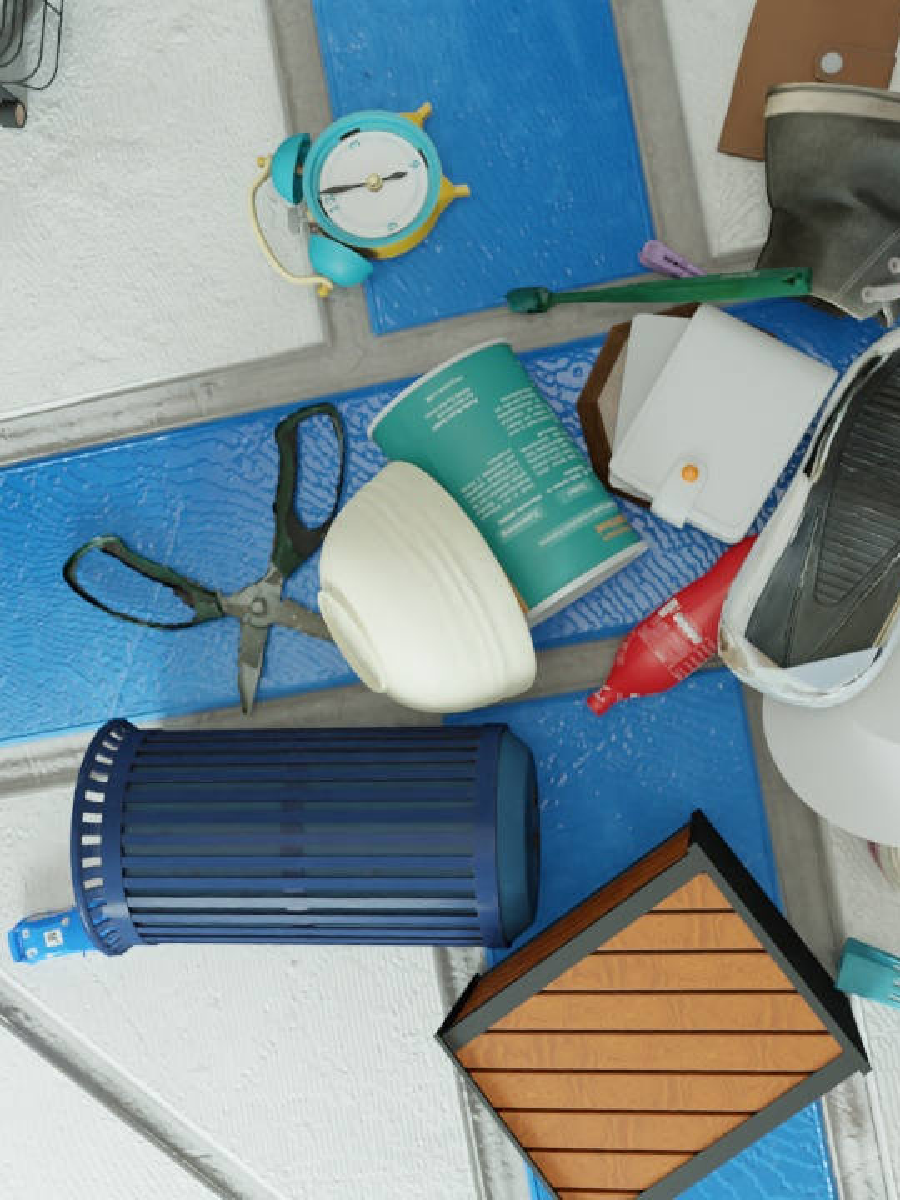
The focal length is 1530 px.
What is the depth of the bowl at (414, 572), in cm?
86.1
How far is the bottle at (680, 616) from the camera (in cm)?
89.1
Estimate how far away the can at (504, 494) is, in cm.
88.3
